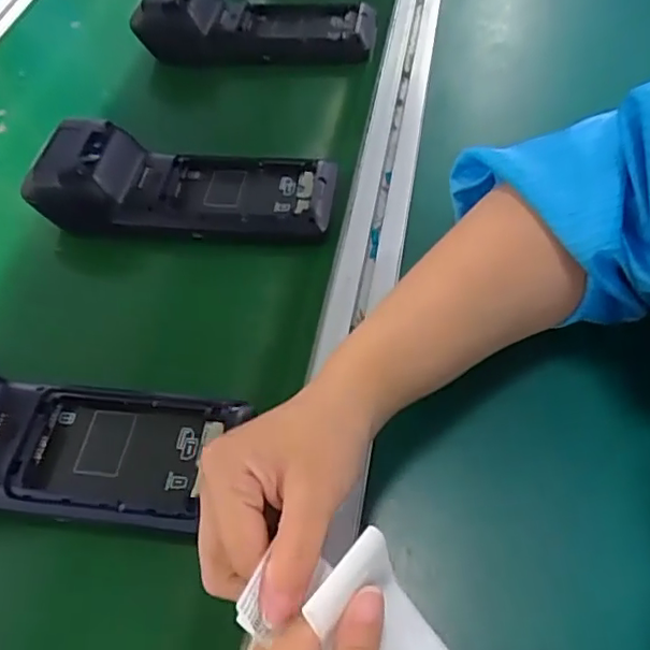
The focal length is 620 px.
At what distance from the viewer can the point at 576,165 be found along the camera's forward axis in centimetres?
33.1

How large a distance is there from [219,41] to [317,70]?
0.310 ft

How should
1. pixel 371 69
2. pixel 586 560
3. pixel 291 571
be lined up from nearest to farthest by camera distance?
pixel 291 571, pixel 586 560, pixel 371 69

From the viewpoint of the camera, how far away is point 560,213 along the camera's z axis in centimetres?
32.5

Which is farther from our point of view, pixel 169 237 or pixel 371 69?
pixel 371 69

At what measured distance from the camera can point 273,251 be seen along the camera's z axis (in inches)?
18.11

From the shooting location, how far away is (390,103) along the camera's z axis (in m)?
0.55

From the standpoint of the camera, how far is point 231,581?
0.25 meters

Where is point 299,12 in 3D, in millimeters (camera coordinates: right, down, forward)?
(-26, -299, 614)

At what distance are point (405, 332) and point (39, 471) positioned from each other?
216mm

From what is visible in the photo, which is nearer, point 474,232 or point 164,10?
point 474,232

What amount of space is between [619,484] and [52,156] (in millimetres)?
421

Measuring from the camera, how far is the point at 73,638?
0.72 meters

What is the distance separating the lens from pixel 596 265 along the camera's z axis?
324 millimetres

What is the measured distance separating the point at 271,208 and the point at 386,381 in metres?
0.21

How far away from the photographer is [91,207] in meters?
0.45

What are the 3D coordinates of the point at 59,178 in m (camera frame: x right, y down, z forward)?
(-0.184, -0.101, 0.431)

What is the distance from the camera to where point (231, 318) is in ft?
1.61

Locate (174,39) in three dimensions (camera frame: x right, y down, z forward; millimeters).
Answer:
(-140, -263, 586)

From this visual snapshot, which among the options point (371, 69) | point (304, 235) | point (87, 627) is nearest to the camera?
point (304, 235)

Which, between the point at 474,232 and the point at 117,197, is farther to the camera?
the point at 117,197

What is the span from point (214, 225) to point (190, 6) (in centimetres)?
25.3
